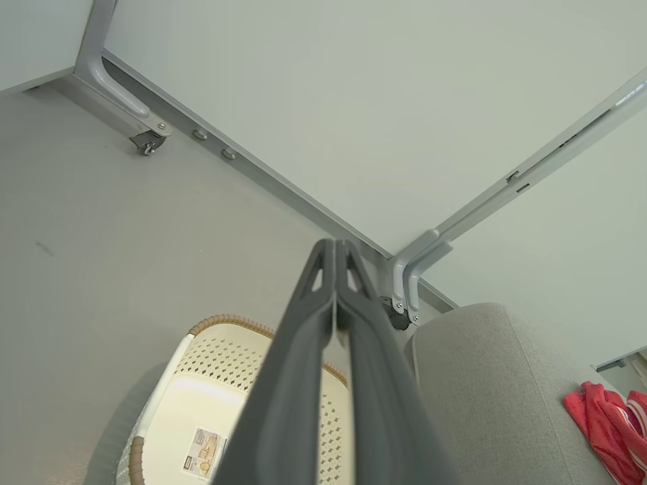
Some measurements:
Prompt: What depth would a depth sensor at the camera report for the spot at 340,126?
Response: 78.1 centimetres

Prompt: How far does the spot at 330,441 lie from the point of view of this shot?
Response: 49.8 centimetres

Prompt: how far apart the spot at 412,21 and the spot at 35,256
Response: 77.4 centimetres

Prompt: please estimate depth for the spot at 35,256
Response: 47.3 centimetres

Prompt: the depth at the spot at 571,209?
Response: 87.2 centimetres

